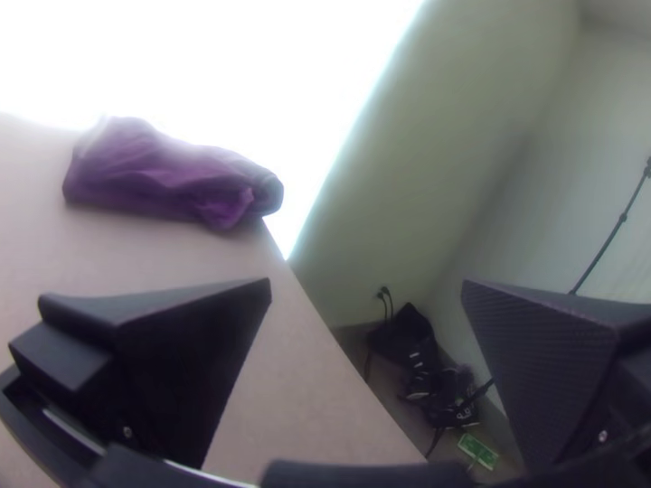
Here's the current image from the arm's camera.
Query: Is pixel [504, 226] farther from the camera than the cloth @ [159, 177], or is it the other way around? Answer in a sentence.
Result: Of pixel [504, 226] and the cloth @ [159, 177], the more remote from the camera is pixel [504, 226].
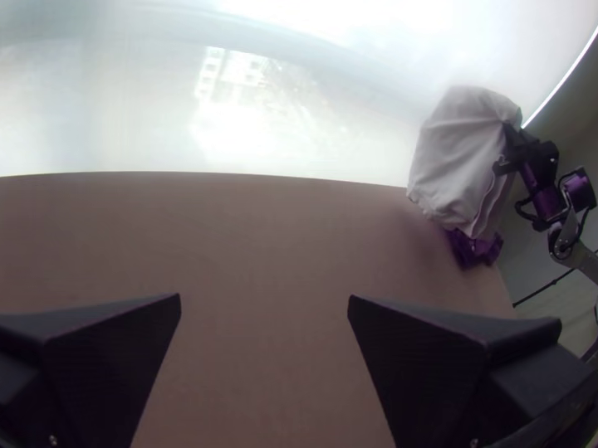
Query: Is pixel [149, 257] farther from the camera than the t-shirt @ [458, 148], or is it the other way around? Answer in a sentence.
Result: Of pixel [149, 257] and the t-shirt @ [458, 148], the more remote from the camera is the t-shirt @ [458, 148].
